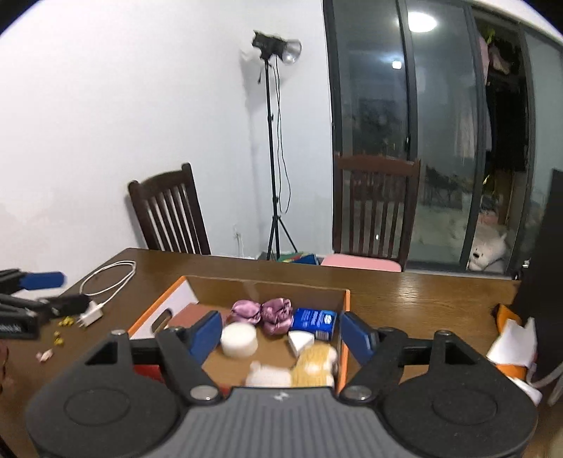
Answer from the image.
From the camera, how far is the surface at column 447, row 140? Use cm.
Answer: The depth at the surface at column 447, row 140 is 151.9 cm.
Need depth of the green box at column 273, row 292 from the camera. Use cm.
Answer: The camera can't see the green box from here.
Depth reading at the purple satin scrunchie at column 263, row 313? Use cm.
Answer: The distance from the camera to the purple satin scrunchie at column 263, row 313 is 44.8 cm.
Where in the image can you see the orange-edged cardboard box?
Answer: column 346, row 299
Measured from the camera, is the surface at column 434, row 151 farther than the surface at column 196, row 212?
Answer: Yes
